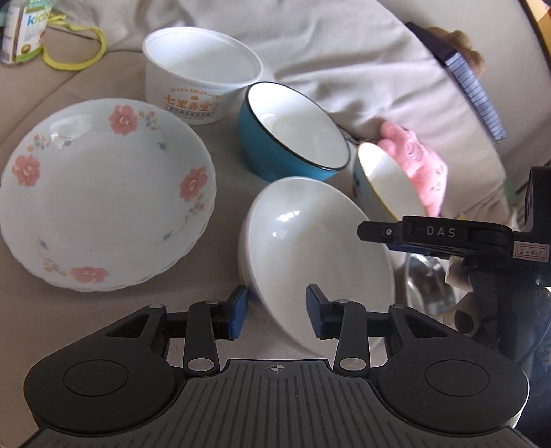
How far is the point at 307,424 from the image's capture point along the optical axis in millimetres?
41

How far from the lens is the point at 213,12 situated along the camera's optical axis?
323 millimetres

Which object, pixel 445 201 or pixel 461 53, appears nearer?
pixel 461 53

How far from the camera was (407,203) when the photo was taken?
1.243 feet

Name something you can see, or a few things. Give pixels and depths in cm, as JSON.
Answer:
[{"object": "floral plate", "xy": [103, 193], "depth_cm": 18.4}, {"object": "plain white bowl", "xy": [315, 241], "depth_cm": 25.6}, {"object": "paper tub", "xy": [201, 72], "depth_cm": 30.4}, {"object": "blue bowl", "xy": [293, 134], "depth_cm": 32.5}]

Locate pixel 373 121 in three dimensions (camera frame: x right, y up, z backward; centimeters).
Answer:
(20.8, 22.9, -49.6)

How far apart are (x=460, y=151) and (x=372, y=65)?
1.217ft

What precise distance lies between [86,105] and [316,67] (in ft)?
1.290

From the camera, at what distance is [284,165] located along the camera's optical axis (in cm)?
24.3

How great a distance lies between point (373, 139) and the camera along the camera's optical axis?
20.58 inches

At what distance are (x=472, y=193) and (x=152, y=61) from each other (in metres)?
0.884

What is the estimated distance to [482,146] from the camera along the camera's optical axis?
541 mm

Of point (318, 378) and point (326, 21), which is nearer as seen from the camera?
point (318, 378)

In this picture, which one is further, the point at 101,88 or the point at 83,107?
the point at 101,88

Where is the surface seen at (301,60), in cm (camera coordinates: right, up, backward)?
(4.7, 31.0, -40.6)

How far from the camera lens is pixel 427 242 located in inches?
6.03

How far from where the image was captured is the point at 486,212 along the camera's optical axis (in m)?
0.643

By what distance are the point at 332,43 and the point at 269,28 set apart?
0.118m
